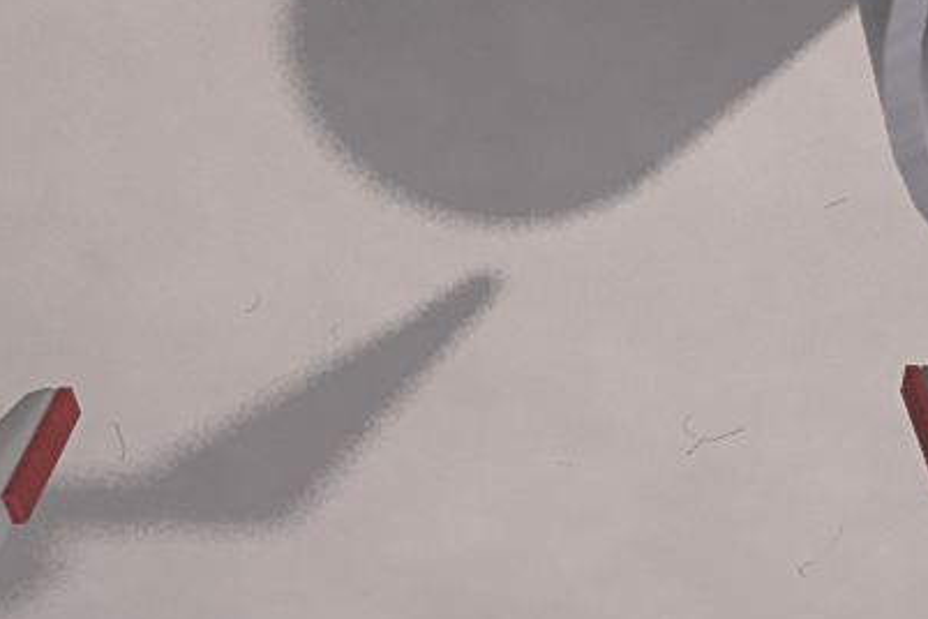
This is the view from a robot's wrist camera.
Compared with the jaws, the spot at pixel (816, 58) is off to the right.
In the gripper's forward direction, the gap from the tips to the spot at pixel (816, 58) measures 3 in.
